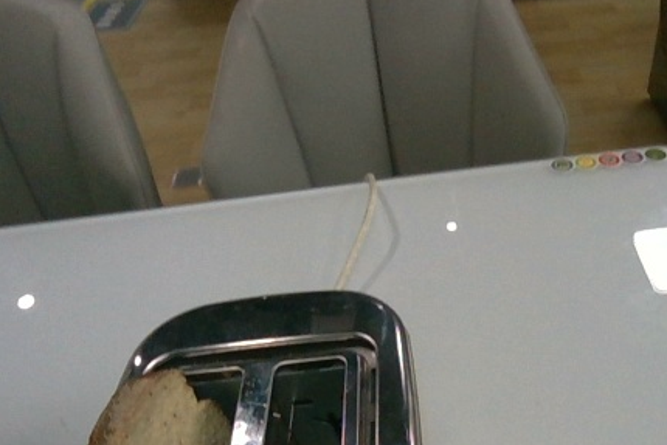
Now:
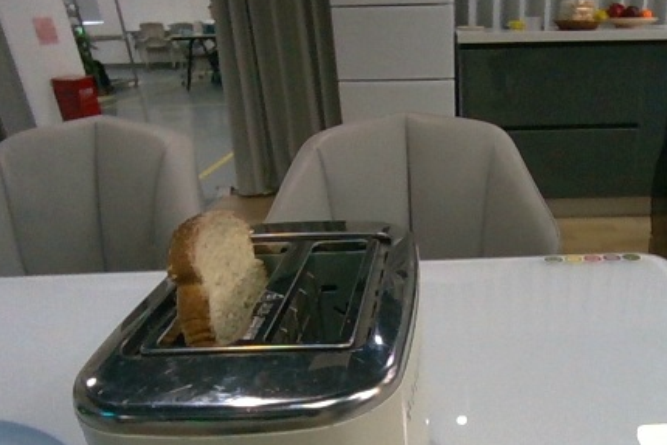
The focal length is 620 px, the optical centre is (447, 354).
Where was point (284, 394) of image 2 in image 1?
out of view
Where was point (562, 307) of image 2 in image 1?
[577, 251]
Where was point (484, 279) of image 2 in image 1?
[482, 207]
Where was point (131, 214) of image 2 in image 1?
[37, 119]
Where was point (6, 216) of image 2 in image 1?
out of view
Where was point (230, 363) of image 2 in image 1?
out of view
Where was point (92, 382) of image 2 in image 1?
out of view
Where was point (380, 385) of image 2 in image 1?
out of view
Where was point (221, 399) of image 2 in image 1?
out of view
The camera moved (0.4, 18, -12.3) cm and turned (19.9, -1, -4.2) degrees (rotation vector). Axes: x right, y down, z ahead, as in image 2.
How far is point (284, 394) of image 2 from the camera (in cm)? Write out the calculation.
Match in image 1: out of view, so can't triangulate
Estimated depth: about 25.6 cm
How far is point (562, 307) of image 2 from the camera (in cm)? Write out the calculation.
Match in image 1: (577, 251)
Lens distortion: small
With the camera's turn undone = (577, 251) rotated by (-19.9, 1, 4.2) degrees = (588, 479)
Parallax in y = 479 - 307 = 172 px
Pixels from centre = 479 - 354 = 125 px
Depth = (focal length * move down - pixels from centre * move ahead) / parallax = (620 * 18 - 125 * (-12.3)) / 172 = (11160 - (-1537.5)) / 172 = 12697.5 / 172 = 73.8 cm
